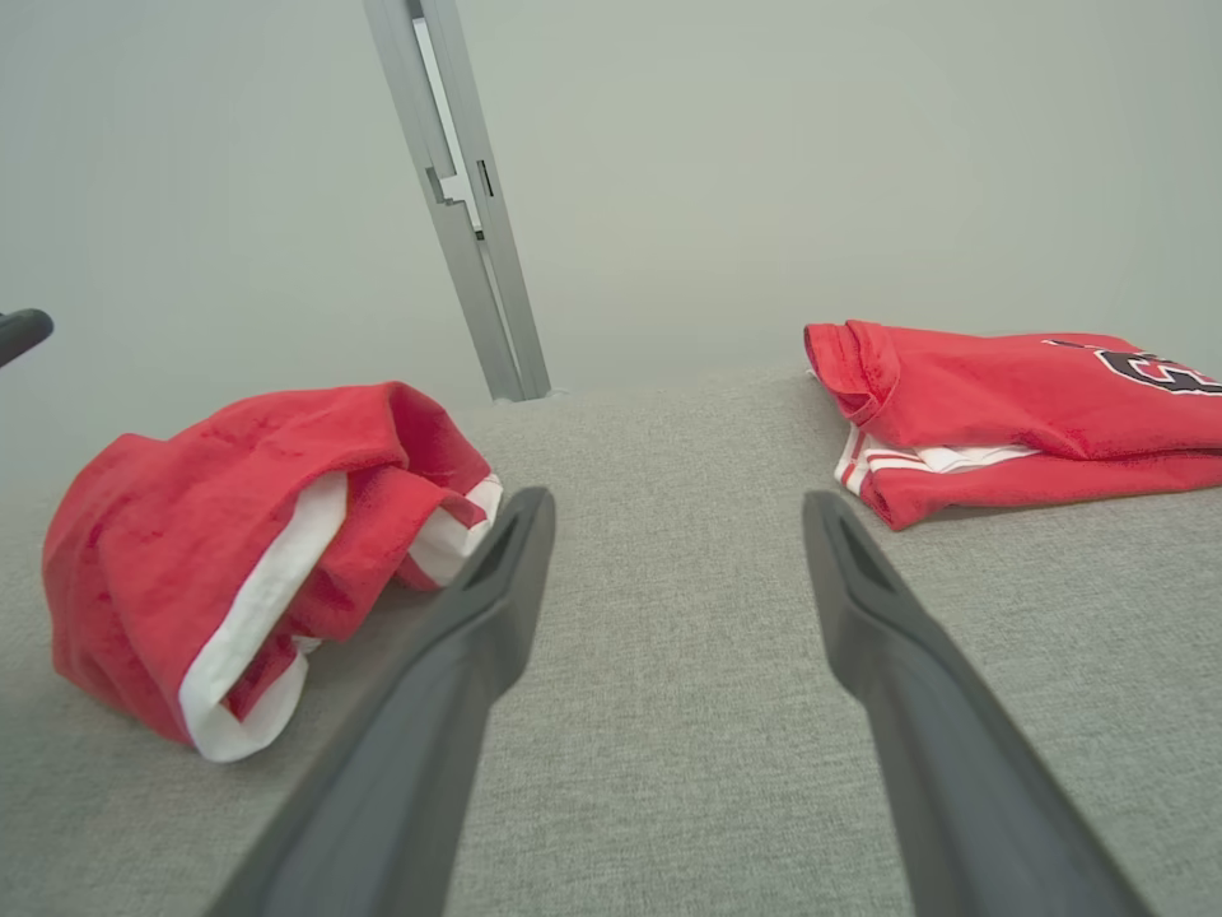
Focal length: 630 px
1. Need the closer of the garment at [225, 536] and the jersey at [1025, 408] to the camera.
garment
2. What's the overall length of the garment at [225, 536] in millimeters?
167
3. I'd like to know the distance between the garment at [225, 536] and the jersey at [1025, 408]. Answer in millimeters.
346
